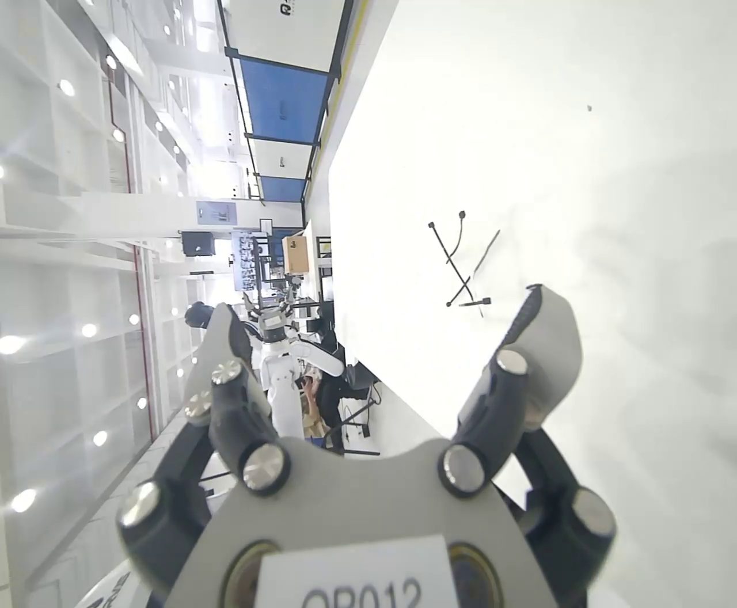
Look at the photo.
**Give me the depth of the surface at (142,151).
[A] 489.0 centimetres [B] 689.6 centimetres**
[A] 489.0 centimetres

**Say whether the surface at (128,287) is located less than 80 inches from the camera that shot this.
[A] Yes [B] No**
[B] No

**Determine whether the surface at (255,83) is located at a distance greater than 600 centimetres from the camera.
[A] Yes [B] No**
[B] No

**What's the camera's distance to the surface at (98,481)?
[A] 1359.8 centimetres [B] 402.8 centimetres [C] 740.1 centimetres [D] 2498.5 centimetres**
[B] 402.8 centimetres

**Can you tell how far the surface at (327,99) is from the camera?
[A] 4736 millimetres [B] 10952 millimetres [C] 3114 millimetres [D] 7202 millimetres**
[C] 3114 millimetres

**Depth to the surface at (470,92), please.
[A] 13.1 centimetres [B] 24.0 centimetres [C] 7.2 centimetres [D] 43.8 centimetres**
[B] 24.0 centimetres

